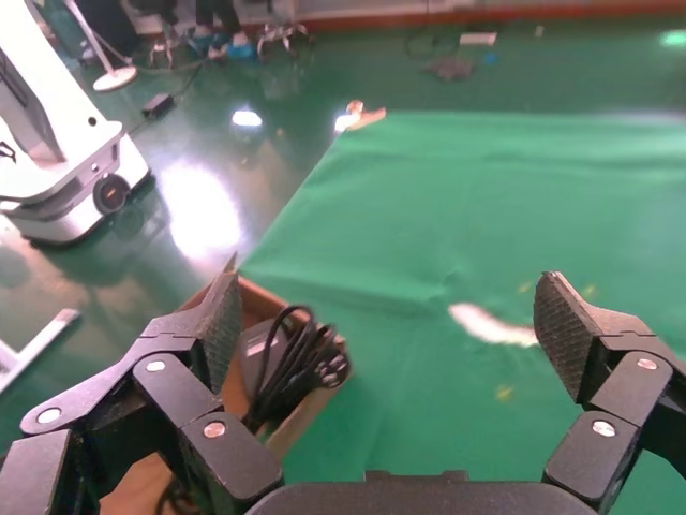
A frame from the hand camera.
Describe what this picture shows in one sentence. A black two-fingered gripper is open above a green sheet with a whitish patch on it, beside an open cardboard box holding black cables, with a white wheeled machine on a shiny green floor at the left.
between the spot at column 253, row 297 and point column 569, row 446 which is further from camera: the spot at column 253, row 297
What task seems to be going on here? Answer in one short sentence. The open gripper is held above a green surface, but no clear task can be made out.
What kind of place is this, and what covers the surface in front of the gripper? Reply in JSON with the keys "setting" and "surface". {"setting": "indoor room with a shiny green floor", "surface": "green cloth or sheet"}
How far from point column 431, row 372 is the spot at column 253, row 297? Close to 0.7 ft.
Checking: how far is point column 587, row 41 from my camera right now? I'd say 7.8 ft.
